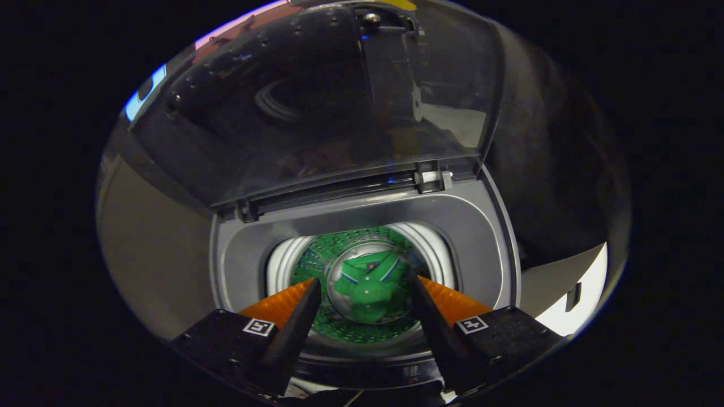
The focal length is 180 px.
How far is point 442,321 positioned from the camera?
0.075 m

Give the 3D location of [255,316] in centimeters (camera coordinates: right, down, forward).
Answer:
(-6.7, 7.6, 7.3)

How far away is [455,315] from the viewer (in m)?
0.078

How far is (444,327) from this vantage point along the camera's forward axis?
68 millimetres

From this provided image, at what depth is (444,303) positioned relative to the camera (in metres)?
0.096

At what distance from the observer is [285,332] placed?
0.209ft

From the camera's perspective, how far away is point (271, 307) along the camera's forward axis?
88 mm

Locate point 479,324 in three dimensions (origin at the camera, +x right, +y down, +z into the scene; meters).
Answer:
(0.057, 0.068, 0.057)

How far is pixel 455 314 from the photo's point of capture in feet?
0.261

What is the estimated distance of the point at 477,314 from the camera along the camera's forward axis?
0.240 ft

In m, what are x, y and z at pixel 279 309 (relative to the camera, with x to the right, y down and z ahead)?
(-0.057, 0.076, 0.088)

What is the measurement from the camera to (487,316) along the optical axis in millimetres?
62
